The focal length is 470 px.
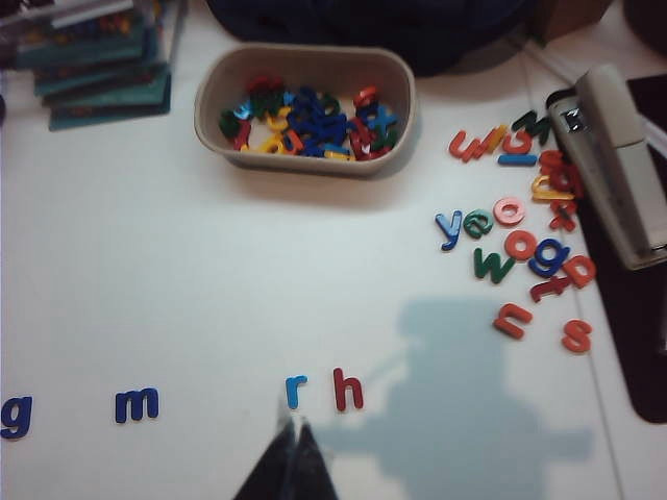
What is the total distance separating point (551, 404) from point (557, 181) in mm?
180

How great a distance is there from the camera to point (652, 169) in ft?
1.16

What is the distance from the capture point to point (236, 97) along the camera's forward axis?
0.45m

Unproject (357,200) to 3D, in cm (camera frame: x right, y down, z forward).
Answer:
(1.7, -4.3, 42.5)

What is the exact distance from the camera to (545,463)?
34.1cm

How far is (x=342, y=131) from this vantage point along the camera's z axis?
17.05 inches

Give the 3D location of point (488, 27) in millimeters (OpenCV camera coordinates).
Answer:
(121, -180, 387)

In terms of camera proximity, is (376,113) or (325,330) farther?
(376,113)

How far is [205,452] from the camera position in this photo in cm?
36.9

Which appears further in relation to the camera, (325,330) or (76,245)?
(76,245)

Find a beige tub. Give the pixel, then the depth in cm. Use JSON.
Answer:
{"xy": [302, 109], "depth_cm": 44.4}

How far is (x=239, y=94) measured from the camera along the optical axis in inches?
17.87

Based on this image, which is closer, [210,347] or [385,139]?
[210,347]

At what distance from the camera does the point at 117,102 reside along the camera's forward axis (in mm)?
473

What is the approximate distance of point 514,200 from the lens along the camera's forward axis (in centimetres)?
40.3

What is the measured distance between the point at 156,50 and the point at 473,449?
45.9cm

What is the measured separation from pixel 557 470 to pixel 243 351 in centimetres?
25.1

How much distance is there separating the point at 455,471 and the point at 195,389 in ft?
0.69
